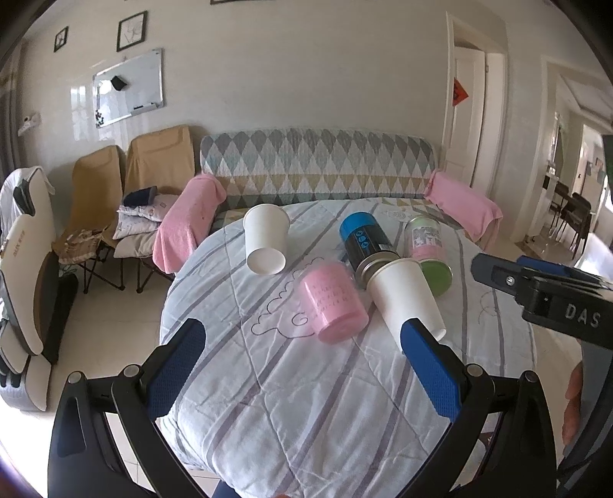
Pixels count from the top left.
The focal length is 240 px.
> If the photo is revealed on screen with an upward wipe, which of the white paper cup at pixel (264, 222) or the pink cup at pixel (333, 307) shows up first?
the pink cup
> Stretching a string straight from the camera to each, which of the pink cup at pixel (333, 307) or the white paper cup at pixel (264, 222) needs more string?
the white paper cup
